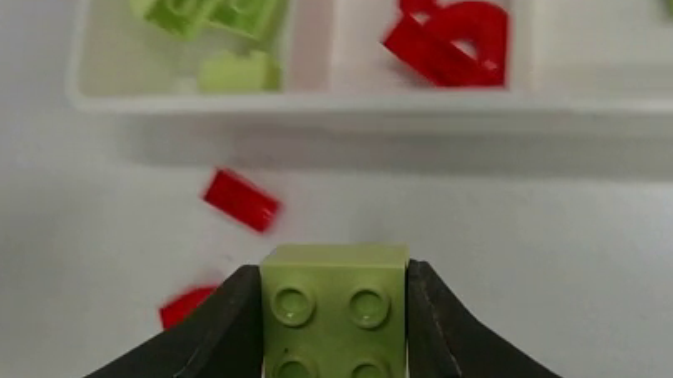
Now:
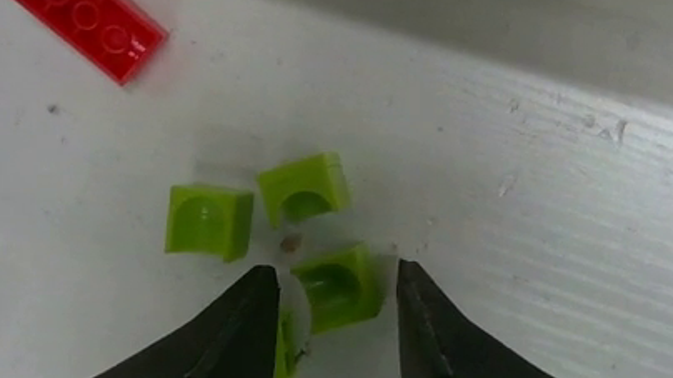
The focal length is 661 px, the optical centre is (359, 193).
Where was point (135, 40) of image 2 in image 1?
[265, 209]
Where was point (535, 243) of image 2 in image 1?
[497, 271]
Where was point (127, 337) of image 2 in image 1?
out of view
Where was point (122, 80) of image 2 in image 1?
[261, 231]
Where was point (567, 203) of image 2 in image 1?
[509, 244]
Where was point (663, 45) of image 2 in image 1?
[538, 148]
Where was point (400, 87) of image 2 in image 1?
[406, 202]
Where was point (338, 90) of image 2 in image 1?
[375, 212]
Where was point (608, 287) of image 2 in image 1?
[544, 287]
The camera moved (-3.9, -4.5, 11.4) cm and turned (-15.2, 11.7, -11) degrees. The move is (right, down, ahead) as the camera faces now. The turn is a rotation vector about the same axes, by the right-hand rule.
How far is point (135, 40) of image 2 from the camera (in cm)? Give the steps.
Same point in image 1: (265, 209)
Lens distortion: small
With the camera's turn undone = (265, 209) rotated by (15.2, -11.7, 11) degrees = (132, -7)
Shift in y = -7 - 40 = -47 px
Pixels from centre = -7 - 193 = -200 px
Depth = (focal length × move down - pixels from centre × move ahead) / shift = (661 × (-4.5) - (-200) × 11.4) / (-47) = (-2974.5 - (-2280)) / (-47) = -694.5 / (-47) = 14.8 cm
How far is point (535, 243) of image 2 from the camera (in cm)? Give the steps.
Same point in image 1: (497, 271)
Lens distortion: small
With the camera's turn undone = (497, 271) rotated by (15.2, -11.7, 11) degrees = (360, 107)
Shift in x = 360 - 535 = -175 px
Pixels from centre = 360 - 359 = 1 px
Depth = (focal length × move right - pixels from centre × move ahead) / shift = (661 × (-3.9) - 1 × 11.4) / (-175) = (-2577.9 - 11.4) / (-175) = -2589.3 / (-175) = 14.8 cm
